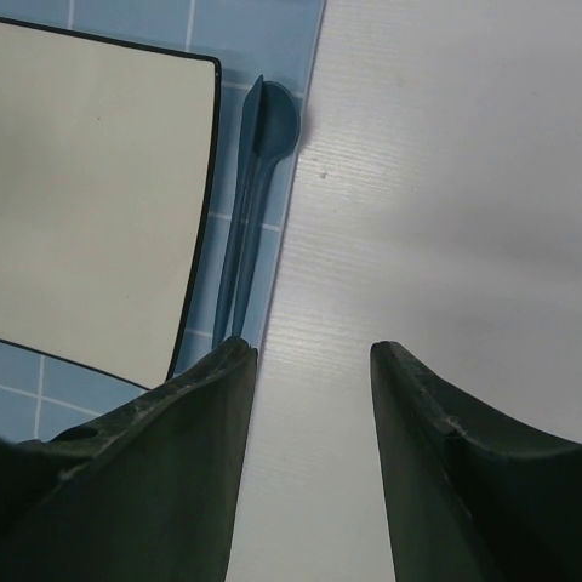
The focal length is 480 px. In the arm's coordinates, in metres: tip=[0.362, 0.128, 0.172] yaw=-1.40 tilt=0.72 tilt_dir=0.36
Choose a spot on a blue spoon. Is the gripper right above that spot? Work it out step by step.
Blue spoon: pixel (278, 120)
Going straight down, the gripper lands at: (356, 275)
Error right in the picture ~ -0.048 m
Error up in the picture ~ 0.094 m
Picture right, in the arm's axes = (cos(yaw), sin(yaw)) = (cos(-1.40), sin(-1.40)) = (0.170, -0.985)
Picture up, in the arm's axes = (-sin(yaw), cos(yaw)) = (0.985, 0.170)
Move = error right * picture right + error up * picture up = -0.048 * (0.170, -0.985) + 0.094 * (0.985, 0.170) = (0.084, 0.063) m
Target = tip + move = (0.362, 0.128) + (0.084, 0.063) = (0.446, 0.191) m
Distance to move = sqrt(0.084**2 + 0.063**2) = 0.105 m
Lined up (within 0.02 m)? 0.105 >= 0.02, so no
